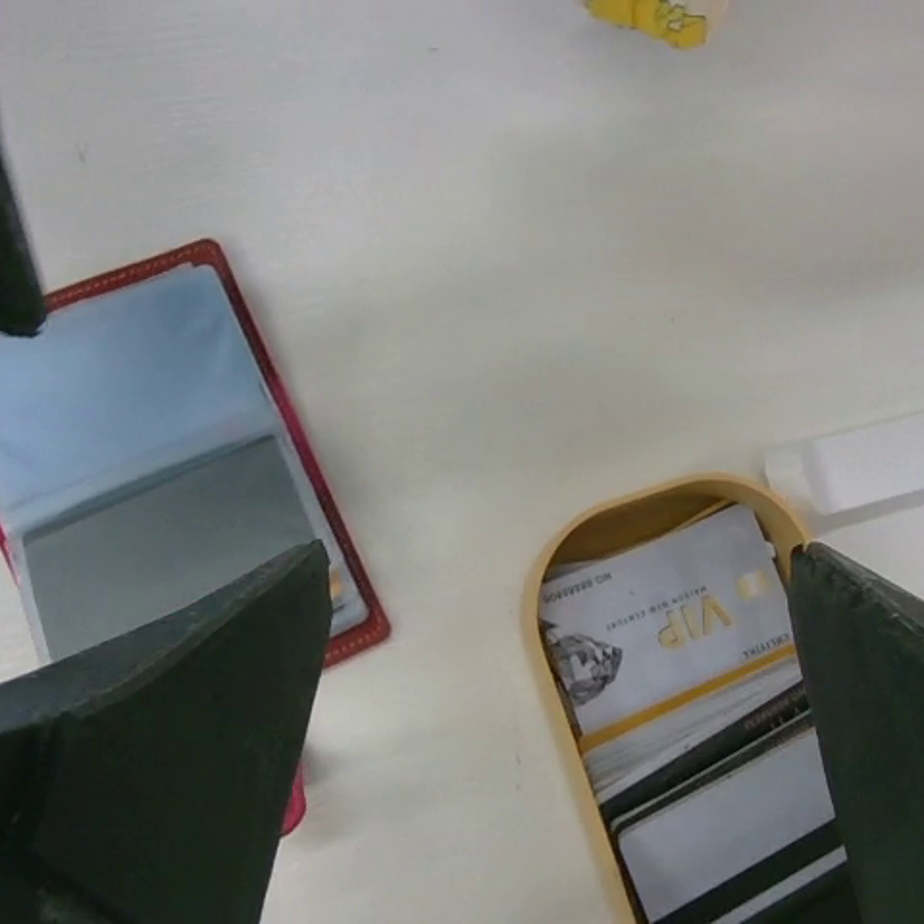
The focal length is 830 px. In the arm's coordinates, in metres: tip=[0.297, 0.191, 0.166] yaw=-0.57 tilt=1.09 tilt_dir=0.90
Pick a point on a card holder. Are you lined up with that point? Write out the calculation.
Card holder: pixel (628, 520)
Where the gripper would land if lowered straight down: (475, 592)
Gap right in the image ≈ 0.052 m
Gap up in the image ≈ 0.025 m
Image right, in the arm's axes = (cos(yaw), sin(yaw)) = (cos(-0.57), sin(-0.57)) = (0.842, -0.540)
Image up, in the arm's axes = (-sin(yaw), cos(yaw)) = (0.540, 0.842)
Move = gap right × image right + gap up × image up = 0.052 × (0.842, -0.540) + 0.025 × (0.540, 0.842) = (0.057, -0.007) m
New position = tip + move = (0.297, 0.191) + (0.057, -0.007) = (0.354, 0.184) m
Distance to move = √(0.057² + (-0.007)²) = 0.057 m
Lined up (within 0.02 m)? 0.057 ≥ 0.02, so no
